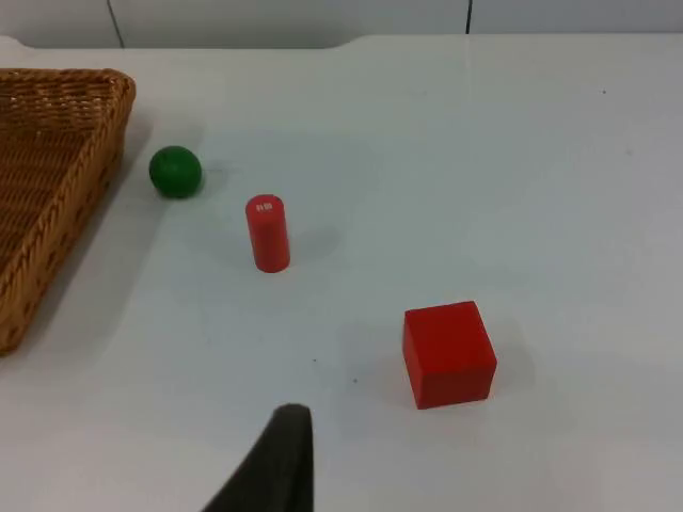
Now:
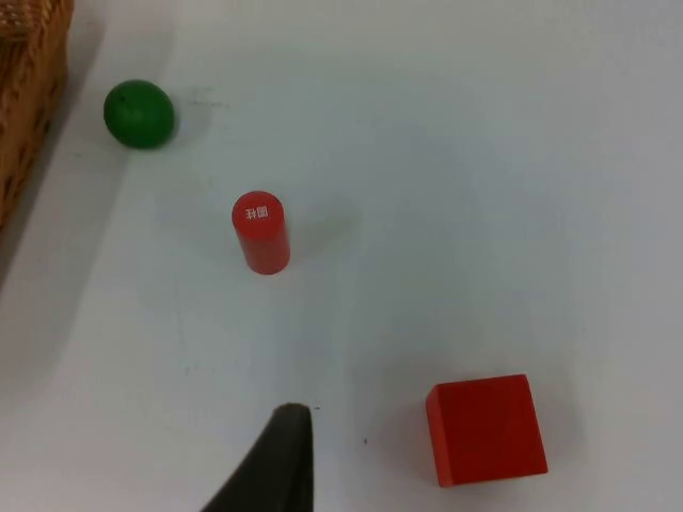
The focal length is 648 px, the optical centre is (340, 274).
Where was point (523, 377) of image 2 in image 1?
[472, 302]
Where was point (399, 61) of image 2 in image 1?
[372, 137]
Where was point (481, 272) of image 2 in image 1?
[443, 263]
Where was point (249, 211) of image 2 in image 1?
[258, 206]
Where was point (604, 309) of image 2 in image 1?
[542, 282]
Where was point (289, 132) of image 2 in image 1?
[290, 183]
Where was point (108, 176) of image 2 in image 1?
[150, 218]
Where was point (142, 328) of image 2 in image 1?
[173, 313]
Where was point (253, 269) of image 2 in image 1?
[261, 268]
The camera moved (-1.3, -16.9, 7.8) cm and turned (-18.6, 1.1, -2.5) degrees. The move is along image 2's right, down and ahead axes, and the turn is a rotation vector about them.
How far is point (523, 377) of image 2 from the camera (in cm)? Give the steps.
Match in image 1: (472, 302)
Lens distortion: small
Corrected for the turn = (472, 302) rotated by (18.6, -1.1, 2.5) degrees = (467, 93)
Parallax in y = 93 − 377 = -284 px
Pixels from centre = 93 − 274 = -181 px
Depth = (focal length × move down − pixels from centre × move ahead) / parallax = (648 × (-16.9) − (-181) × 7.8) / (-284) = (-10951.2 − (-1411.8)) / (-284) = -9539.4 / (-284) = 33.6 cm
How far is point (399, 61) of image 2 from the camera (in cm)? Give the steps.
Match in image 1: (372, 137)
Lens distortion: small
Corrected for the turn = (372, 137) rotated by (18.6, -1.1, 2.5) degrees = (375, -106)
Parallax in y = -106 − 61 = -167 px
Pixels from centre = -106 − 274 = -380 px
Depth = (focal length × move down − pixels from centre × move ahead) / parallax = (648 × (-16.9) − (-380) × 7.8) / (-167) = (-10951.2 − (-2964)) / (-167) = -7987.2 / (-167) = 47.8 cm
